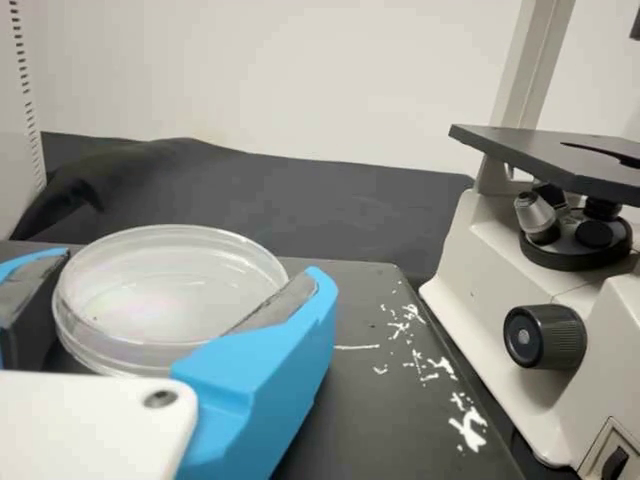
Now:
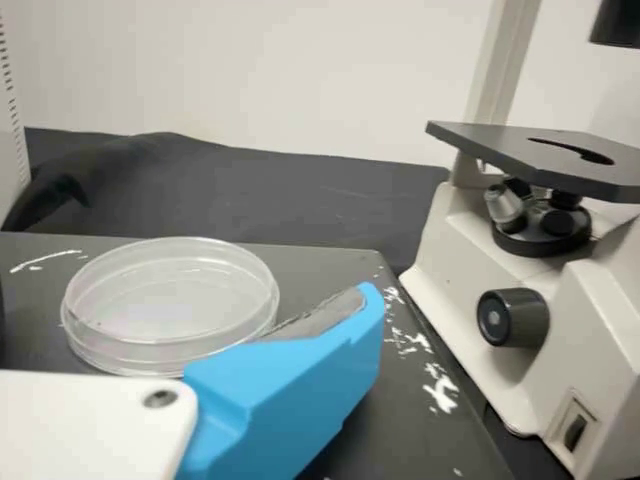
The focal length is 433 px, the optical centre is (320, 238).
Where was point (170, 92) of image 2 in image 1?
[189, 98]
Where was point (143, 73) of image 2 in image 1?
[163, 79]
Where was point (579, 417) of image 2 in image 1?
[619, 449]
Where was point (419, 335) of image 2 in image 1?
[443, 359]
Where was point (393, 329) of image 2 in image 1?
[413, 352]
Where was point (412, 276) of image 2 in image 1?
[432, 290]
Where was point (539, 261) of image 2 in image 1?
[574, 275]
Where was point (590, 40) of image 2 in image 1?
[631, 36]
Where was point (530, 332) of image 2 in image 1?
[564, 353]
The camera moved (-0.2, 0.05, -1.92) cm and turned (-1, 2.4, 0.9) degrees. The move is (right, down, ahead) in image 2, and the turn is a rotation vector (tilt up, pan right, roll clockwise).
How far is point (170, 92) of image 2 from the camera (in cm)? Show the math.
Same point in image 1: (189, 98)
Lens distortion: small
Without the rotation = (189, 98) rotated by (1, -2.4, -0.9) degrees = (166, 90)
Disparity in x = 166 − 170 = -4 px, too small to triangulate
Depth ≈ 100.7 cm
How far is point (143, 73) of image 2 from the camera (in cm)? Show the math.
Same point in image 1: (163, 79)
Lens distortion: small
Without the rotation = (163, 79) rotated by (1, -2.4, -0.9) degrees = (138, 70)
Disparity in x = 138 − 143 = -5 px, too small to triangulate
Depth ≈ 99.0 cm
